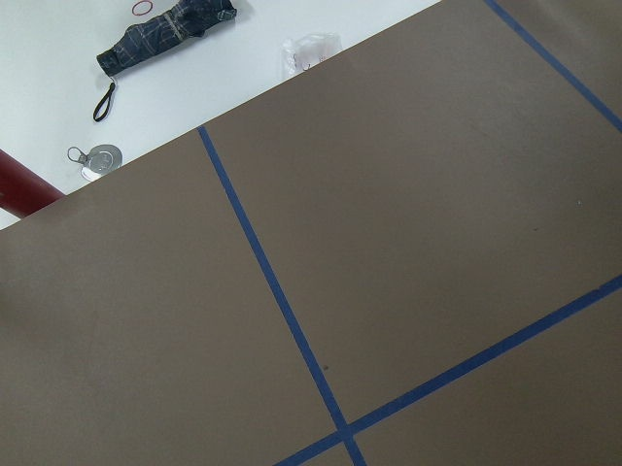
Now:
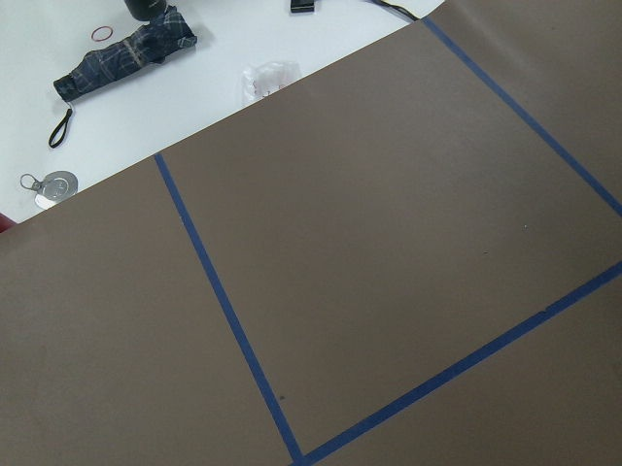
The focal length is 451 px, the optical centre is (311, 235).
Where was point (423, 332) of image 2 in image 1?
[469, 308]
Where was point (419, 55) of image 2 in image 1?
[468, 25]
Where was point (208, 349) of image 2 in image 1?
[253, 318]
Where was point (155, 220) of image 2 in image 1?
[199, 192]
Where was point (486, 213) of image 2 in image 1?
[537, 188]
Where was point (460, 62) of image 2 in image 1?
[512, 32]
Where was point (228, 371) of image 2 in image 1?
[273, 340]
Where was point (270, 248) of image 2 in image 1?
[314, 221]
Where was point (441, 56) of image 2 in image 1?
[492, 26]
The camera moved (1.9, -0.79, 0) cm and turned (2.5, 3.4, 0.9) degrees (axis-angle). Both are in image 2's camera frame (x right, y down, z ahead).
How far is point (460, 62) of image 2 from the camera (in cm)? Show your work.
Match in image 1: (512, 32)
Lens distortion: small
Without the rotation = (512, 32) rotated by (-2.5, -3.4, -0.9) degrees = (475, 57)
Disparity in x = 475 − 460 = 15 px
Pixels from centre = 475 − 311 = 164 px
Depth = (focal length × move right − pixels from centre × move ahead) ÷ disparity = (451 × 1.9 − 164 × 0) ÷ 15 = (856.9 − 0) ÷ 15 = 856.9 ÷ 15 = 57.1 cm
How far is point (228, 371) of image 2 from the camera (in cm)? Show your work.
Match in image 1: (273, 340)
Lens distortion: small
Without the rotation = (273, 340) rotated by (-2.5, -3.4, -0.9) degrees = (247, 363)
Disparity in x = 247 − 228 = 19 px
Pixels from centre = 247 − 311 = -64 px
Depth = (focal length × move right − pixels from centre × move ahead) ÷ disparity = (451 × 1.9 − (-64) × 0) ÷ 19 = (856.9 − 0) ÷ 19 = 856.9 ÷ 19 = 45.1 cm
